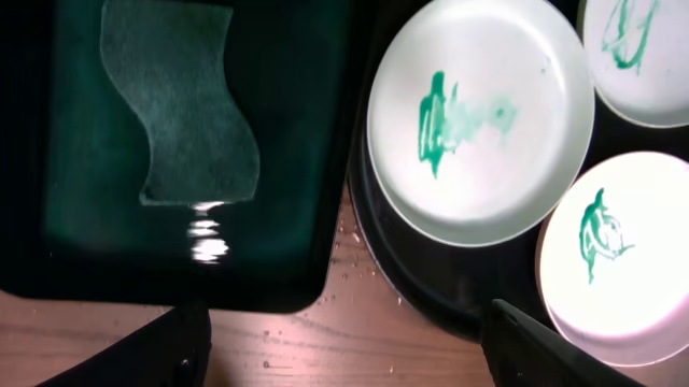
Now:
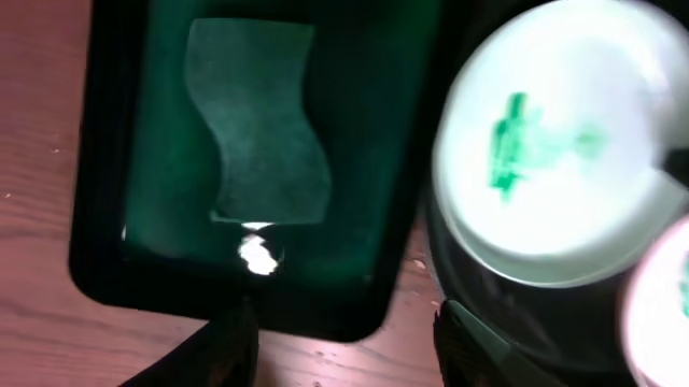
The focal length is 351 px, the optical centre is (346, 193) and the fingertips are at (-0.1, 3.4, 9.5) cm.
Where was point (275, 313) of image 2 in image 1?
[216, 293]
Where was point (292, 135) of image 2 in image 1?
[218, 116]
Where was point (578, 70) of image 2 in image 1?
[489, 50]
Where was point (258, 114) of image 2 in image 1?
[182, 95]
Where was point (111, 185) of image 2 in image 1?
[26, 176]
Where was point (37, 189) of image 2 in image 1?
out of view
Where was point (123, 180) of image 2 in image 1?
[39, 170]
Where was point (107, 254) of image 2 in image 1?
[27, 250]
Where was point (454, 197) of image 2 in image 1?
[389, 171]
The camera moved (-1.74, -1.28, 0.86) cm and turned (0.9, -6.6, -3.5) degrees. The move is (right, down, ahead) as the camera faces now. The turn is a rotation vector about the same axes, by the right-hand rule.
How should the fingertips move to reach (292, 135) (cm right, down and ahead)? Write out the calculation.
Match in image 1: (218, 116)
Lens distortion: small
Corrected for the turn = (218, 116) rotated by (-0.9, 6.6, 3.5) degrees = (267, 118)
Disparity in x = 267 - 292 = -25 px
Pixels from centre = 267 - 346 = -79 px
Depth = (focal length * move right - pixels from centre * move ahead) / disparity = (351 * (-1.74) - (-79) * 0.86) / (-25) = (-610.74 - (-67.94)) / (-25) = -542.8 / (-25) = 21.7 cm
Right of the camera = (x - centre x) * depth / focal length = (292 - 346) * 21.7 / 351 = -3.3 cm
Down from the camera = (y - centre y) * depth / focal length = (135 - 193) * 21.7 / 351 = -3.6 cm
From the fingertips = (right, down, depth) - fingertips = (-3.3, -3.6, 21.7) - (-0.1, 3.4, 9.5) = (-3.2, -7.0, 12.2) cm
Between the fingers? no
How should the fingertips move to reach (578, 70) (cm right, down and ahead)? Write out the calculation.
Match in image 1: (489, 50)
Lens distortion: small, but the shift is too small to rely on once the turn is undone
Estimated depth ~ 23.3 cm
Right of the camera ~ 15.6 cm
Down from the camera ~ -8.3 cm
From the fingertips = (right, down, depth) - fingertips = (15.6, -8.3, 23.3) - (-0.1, 3.4, 9.5) = (15.7, -11.7, 13.8) cm
Between the fingers? no
